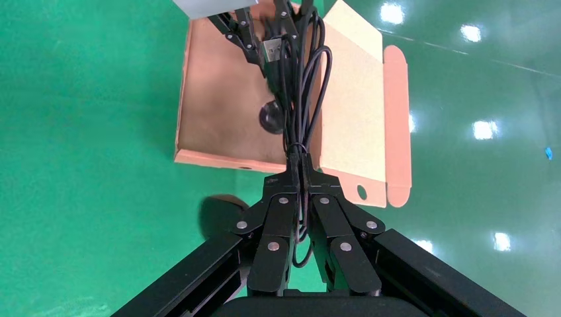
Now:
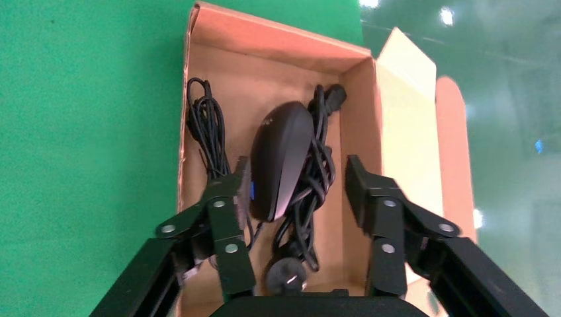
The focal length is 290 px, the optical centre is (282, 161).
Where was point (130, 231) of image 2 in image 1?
[153, 105]
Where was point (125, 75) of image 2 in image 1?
[156, 19]
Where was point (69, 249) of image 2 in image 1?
[119, 108]
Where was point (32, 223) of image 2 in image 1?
[101, 90]
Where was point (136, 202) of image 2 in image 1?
[158, 90]
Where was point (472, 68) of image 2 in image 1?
[419, 41]
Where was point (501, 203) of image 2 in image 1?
[440, 146]
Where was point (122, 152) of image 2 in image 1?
[151, 61]
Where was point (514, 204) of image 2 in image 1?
[454, 150]
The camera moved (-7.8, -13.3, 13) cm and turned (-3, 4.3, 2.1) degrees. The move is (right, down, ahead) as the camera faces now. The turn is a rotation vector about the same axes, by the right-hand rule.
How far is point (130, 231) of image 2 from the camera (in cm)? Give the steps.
Same point in image 1: (153, 105)
Lens distortion: small
With the camera's turn undone = (153, 105) rotated by (3, -4.3, -2.1) degrees = (122, 92)
Shift in y = 92 - 231 = -139 px
Pixels from centre = 92 - 161 = -69 px
Depth = (focal length × move down - pixels from centre × move ahead) / shift = (290 × (-13.3) - (-69) × 13) / (-139) = (-3857 - (-897)) / (-139) = -2960 / (-139) = 21.3 cm
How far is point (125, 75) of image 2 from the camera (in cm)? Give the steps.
Same point in image 1: (156, 19)
Lens distortion: small
With the camera's turn undone = (156, 19) rotated by (3, -4.3, -2.1) degrees = (119, -1)
Shift in y = -1 - 75 = -76 px
Pixels from centre = -1 - 161 = -162 px
Depth = (focal length × move down - pixels from centre × move ahead) / shift = (290 × (-13.3) - (-162) × 13) / (-76) = (-3857 - (-2106)) / (-76) = -1751 / (-76) = 23.0 cm
